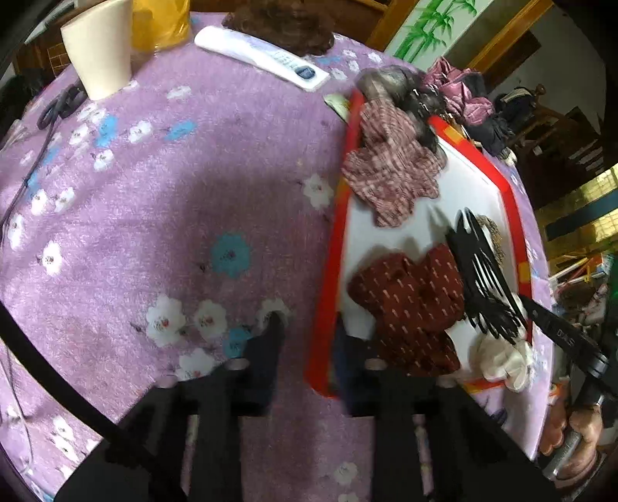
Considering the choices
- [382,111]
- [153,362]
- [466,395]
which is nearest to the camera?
[466,395]

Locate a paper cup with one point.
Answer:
(101,42)

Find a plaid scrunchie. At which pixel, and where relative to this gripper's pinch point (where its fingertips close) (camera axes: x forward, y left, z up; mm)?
[390, 173], offset (6, -53, 88)

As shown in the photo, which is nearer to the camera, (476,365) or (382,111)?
(382,111)

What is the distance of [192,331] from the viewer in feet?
0.363

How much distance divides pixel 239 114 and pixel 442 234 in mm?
193

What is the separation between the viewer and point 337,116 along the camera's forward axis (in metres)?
0.190

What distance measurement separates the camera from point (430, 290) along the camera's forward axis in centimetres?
11.9

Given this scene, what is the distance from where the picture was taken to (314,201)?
0.156 metres

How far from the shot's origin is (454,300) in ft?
0.402

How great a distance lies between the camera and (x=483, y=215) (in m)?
0.219

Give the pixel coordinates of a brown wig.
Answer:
(286, 23)

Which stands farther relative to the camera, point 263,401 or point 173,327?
point 173,327

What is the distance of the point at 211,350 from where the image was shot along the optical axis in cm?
11.1

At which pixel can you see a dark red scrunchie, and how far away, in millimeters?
(409, 304), 114 millimeters

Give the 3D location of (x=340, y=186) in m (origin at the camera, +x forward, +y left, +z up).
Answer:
(0.150, -0.022, 0.047)

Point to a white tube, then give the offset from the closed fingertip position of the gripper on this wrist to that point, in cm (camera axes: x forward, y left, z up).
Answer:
[262,58], offset (4.3, 4.4, 23.8)

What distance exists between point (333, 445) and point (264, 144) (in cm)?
20.9

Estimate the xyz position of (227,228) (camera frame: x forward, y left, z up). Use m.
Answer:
(0.132, 0.046, 0.017)

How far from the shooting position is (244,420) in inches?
4.14

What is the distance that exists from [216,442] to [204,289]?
8.7 centimetres

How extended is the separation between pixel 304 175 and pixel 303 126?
5.2cm
